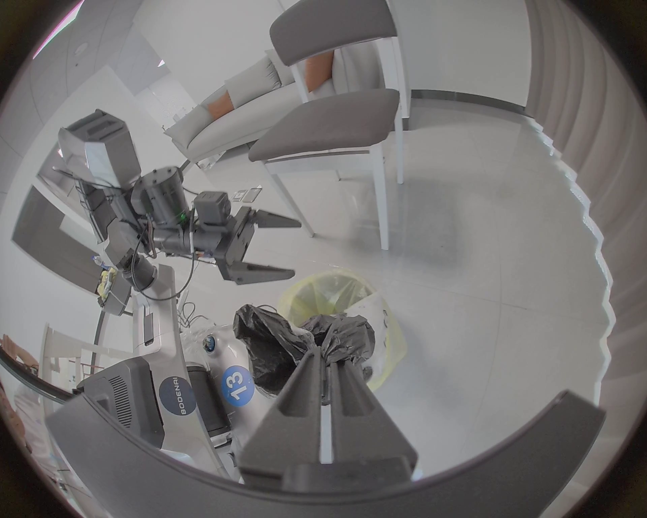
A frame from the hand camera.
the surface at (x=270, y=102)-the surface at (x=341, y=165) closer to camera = The surface at (x=341, y=165)
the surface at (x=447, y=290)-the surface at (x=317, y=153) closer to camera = The surface at (x=317, y=153)
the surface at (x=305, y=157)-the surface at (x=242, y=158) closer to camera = The surface at (x=305, y=157)
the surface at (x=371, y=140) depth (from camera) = 0.277 m
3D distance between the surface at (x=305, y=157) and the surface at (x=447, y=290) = 0.582 m
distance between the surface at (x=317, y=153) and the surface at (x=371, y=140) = 0.147 m
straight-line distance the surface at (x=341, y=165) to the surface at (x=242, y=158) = 1.757 m
